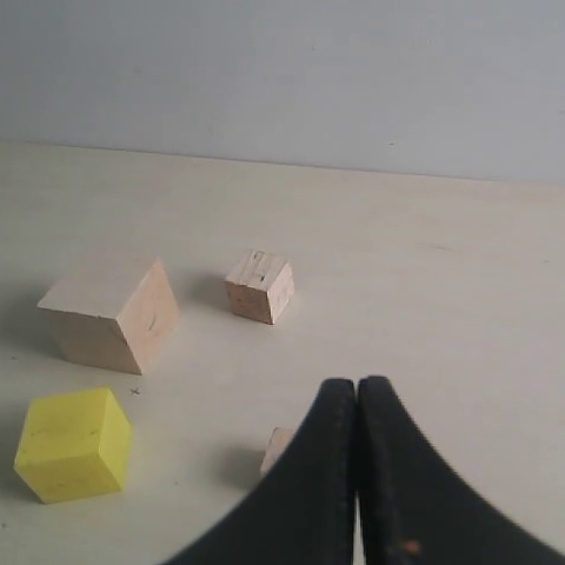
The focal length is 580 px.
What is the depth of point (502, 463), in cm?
46.2
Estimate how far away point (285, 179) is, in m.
0.771
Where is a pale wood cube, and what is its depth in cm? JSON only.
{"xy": [111, 311], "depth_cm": 49.8}
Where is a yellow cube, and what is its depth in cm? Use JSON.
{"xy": [72, 456], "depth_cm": 42.1}
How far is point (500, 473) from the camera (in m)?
0.456
